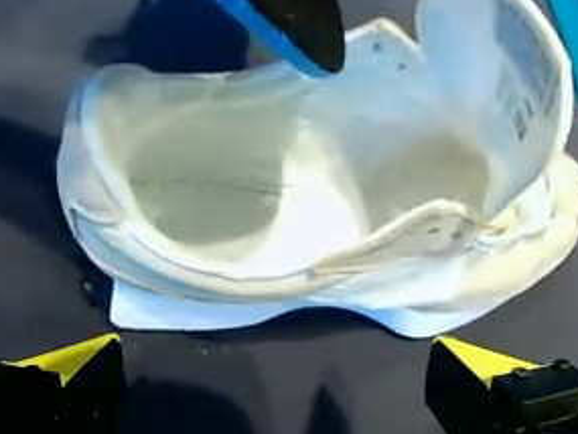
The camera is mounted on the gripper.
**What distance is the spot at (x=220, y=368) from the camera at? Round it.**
20 cm.

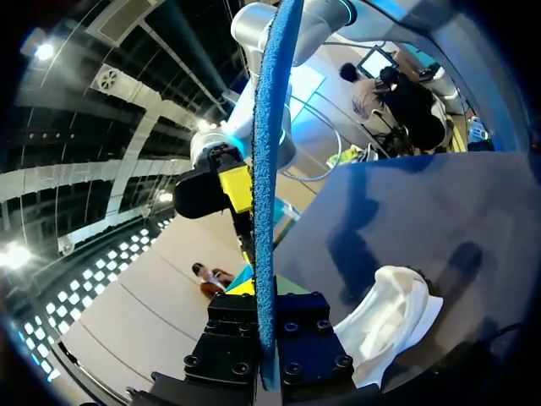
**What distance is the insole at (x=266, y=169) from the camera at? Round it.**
5 cm.

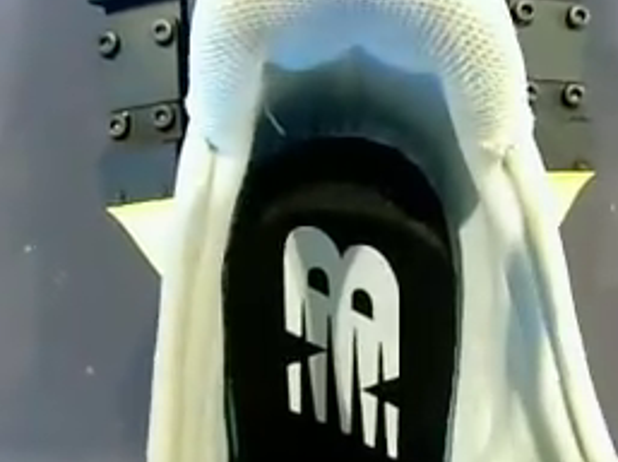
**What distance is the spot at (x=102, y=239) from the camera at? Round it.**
18 cm.

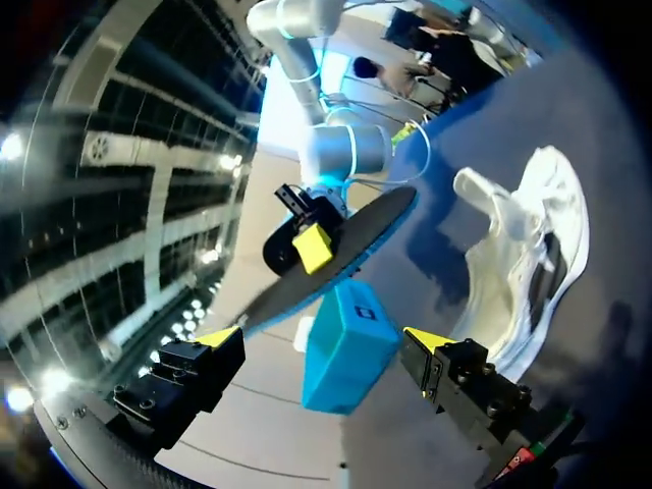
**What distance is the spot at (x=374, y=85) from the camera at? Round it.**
147 cm.

